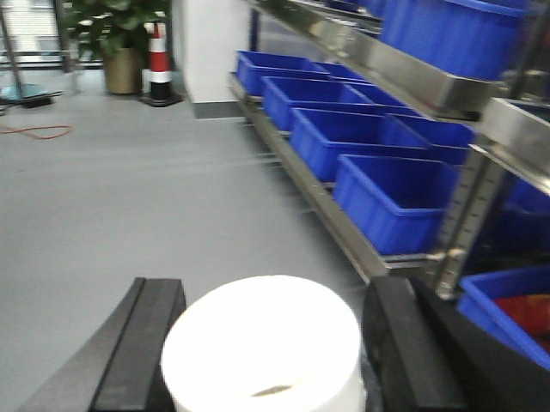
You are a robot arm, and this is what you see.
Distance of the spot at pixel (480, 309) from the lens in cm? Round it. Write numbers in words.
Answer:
Ninety-four centimetres.
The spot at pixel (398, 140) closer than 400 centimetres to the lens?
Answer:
Yes.
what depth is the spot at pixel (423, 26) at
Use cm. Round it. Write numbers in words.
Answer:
One hundred one centimetres.
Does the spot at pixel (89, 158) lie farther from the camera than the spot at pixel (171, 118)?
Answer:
No.
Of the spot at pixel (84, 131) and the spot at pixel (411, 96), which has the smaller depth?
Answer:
The spot at pixel (411, 96).
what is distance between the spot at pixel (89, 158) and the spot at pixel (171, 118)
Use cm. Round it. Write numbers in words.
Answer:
Sixty-six centimetres.
